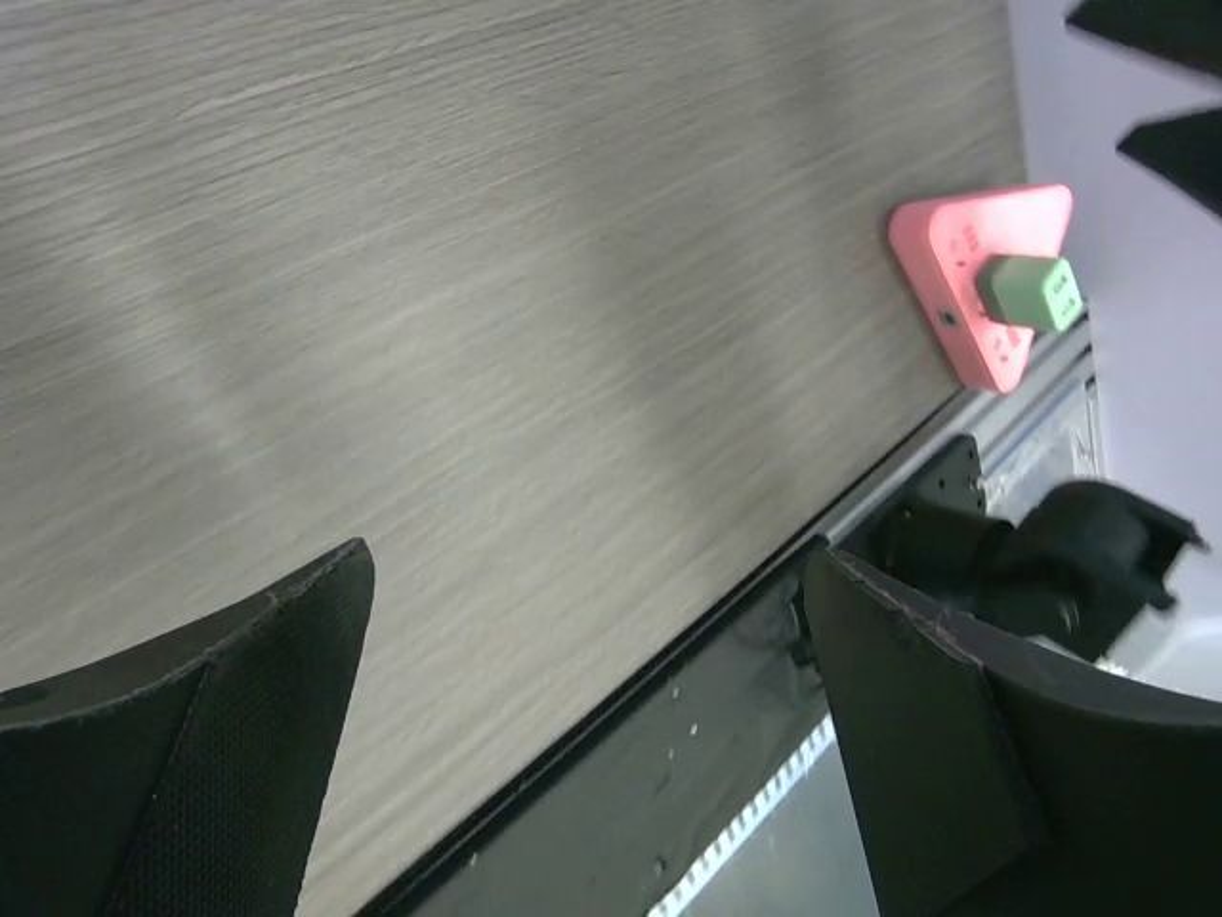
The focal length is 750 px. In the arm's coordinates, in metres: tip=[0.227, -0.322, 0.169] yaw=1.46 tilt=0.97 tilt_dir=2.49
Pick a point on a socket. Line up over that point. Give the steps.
Socket: at (944, 237)
Where the gripper would land: (345, 481)
Error right in the image: about 0.334 m
Error up in the image: about 0.121 m
Image right, in the arm's axes = (cos(yaw), sin(yaw)) = (cos(1.46), sin(1.46)) = (0.111, 0.994)
Image up, in the arm's axes = (-sin(yaw), cos(yaw)) = (-0.994, 0.111)
Move = error right * image right + error up * image up = 0.334 * (0.111, 0.994) + 0.121 * (-0.994, 0.111) = (-0.083, 0.345) m
New position = tip + move = (0.227, -0.322) + (-0.083, 0.345) = (0.144, 0.023) m
Length of the move = sqrt((-0.083)^2 + 0.345^2) = 0.355 m
Lined up before moving (within 0.02 m)? 0.355 >= 0.02, so no
